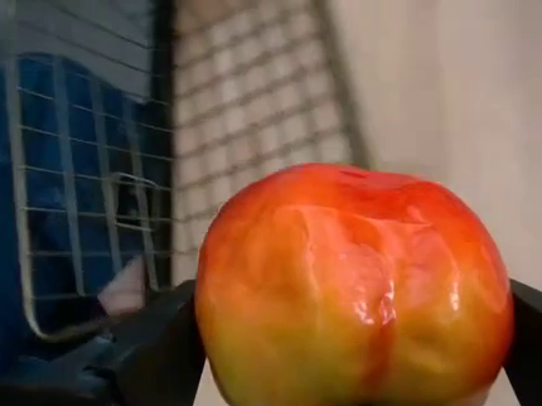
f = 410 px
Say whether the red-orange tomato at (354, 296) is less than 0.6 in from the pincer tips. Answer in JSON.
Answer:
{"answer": false}
